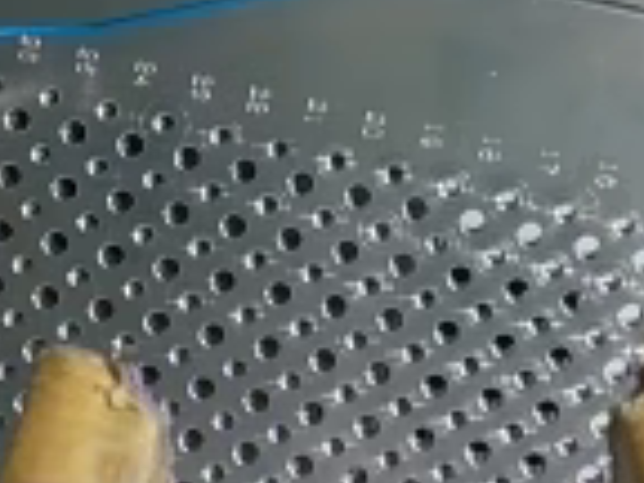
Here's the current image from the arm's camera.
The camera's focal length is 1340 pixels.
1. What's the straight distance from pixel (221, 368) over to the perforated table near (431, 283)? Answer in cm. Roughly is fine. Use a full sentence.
The estimated distance from the perforated table near (431, 283) to pixel (221, 368) is 8cm.
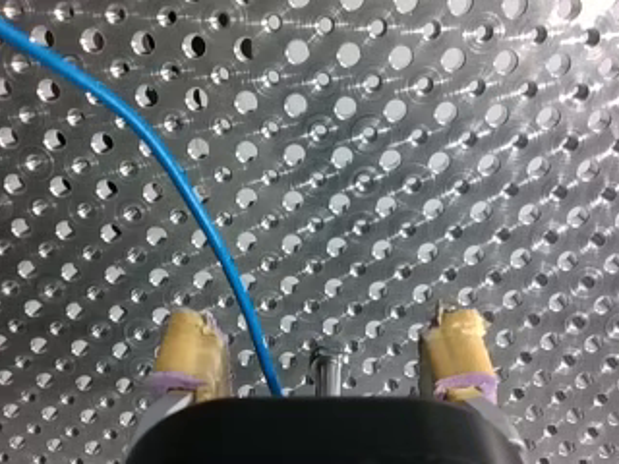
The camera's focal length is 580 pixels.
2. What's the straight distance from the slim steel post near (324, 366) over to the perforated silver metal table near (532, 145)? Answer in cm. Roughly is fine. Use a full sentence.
The estimated distance from the perforated silver metal table near (532, 145) to the slim steel post near (324, 366) is 13cm.
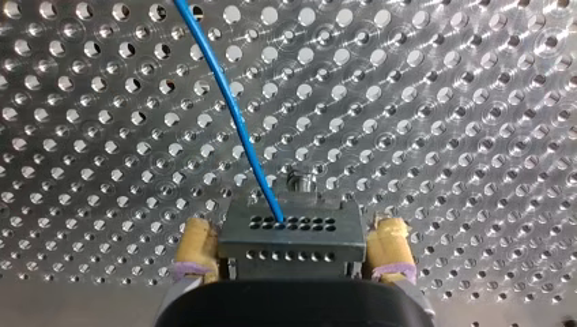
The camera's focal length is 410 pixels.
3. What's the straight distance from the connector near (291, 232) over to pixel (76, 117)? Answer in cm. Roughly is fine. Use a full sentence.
The estimated distance from pixel (76, 117) to the connector near (291, 232) is 19cm.
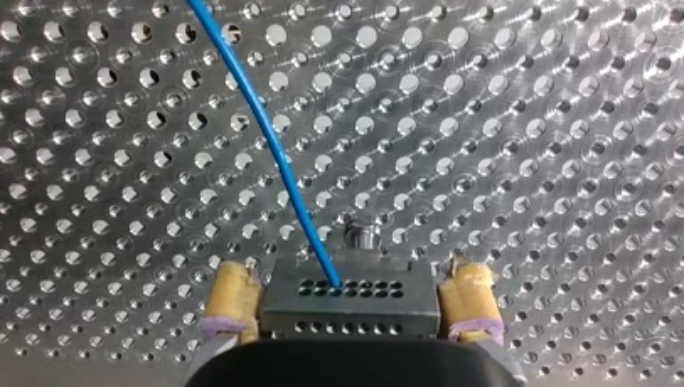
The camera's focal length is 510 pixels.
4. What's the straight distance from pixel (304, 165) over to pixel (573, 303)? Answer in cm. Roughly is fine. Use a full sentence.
The estimated distance from pixel (573, 303) to pixel (304, 165) is 17cm.
